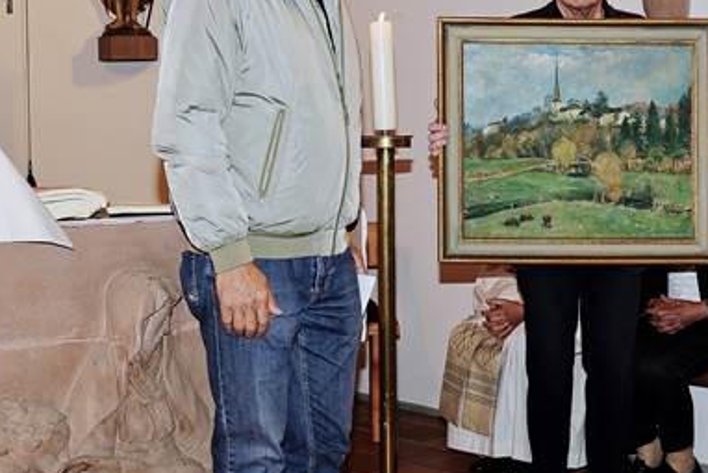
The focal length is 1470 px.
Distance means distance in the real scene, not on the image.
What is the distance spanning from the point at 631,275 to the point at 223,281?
1748 millimetres

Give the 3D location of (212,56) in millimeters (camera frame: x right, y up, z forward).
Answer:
(-318, 404, 3318)

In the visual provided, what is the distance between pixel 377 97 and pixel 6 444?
4.96ft

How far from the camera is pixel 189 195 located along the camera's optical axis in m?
3.26

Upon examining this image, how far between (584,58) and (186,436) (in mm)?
1708

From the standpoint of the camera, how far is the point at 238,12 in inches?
132

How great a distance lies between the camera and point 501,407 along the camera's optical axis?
537 cm

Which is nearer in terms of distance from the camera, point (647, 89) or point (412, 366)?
point (647, 89)

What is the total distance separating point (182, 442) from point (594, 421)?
156cm

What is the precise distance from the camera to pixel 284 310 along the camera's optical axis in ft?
11.2

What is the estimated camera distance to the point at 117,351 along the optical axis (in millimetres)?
3544

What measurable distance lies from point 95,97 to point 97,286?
5314mm

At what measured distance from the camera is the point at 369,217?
7.39m

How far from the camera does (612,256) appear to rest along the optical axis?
14.5 feet

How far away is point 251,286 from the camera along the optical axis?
3.29m

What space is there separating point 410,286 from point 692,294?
2175 millimetres

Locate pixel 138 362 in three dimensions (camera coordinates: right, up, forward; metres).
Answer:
(-0.52, -0.30, 3.58)

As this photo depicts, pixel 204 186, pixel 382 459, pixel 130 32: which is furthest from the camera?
pixel 130 32

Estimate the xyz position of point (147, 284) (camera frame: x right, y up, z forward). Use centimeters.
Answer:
(-50, -12, 359)

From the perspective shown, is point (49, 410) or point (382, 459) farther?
point (382, 459)

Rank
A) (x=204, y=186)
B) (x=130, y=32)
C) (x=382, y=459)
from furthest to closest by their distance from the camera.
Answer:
(x=130, y=32), (x=382, y=459), (x=204, y=186)

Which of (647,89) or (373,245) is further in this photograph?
(373,245)

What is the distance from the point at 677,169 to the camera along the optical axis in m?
4.47
